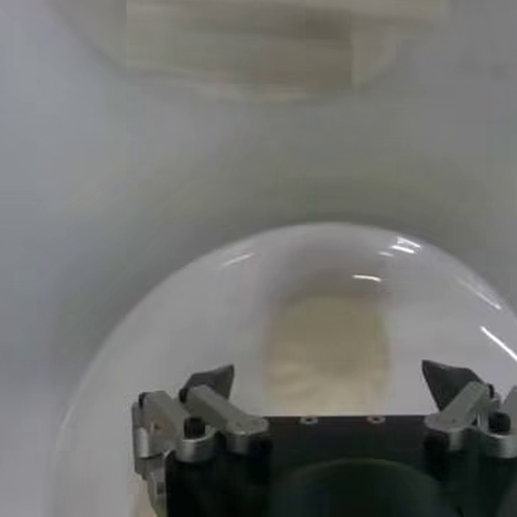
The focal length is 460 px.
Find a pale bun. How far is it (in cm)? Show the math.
Position in the image: (328, 349)
Endpoints: (267, 354), (388, 354)
Apparent span = 388 - 267 = 121 px
Physical span ≈ 7.8 cm
Distance from the camera = focal length * physical span / apparent span = 460 * 7.8 / 121 = 29.7 cm
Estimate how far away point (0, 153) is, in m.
0.26
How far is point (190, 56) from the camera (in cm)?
28.4
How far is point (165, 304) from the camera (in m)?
0.26
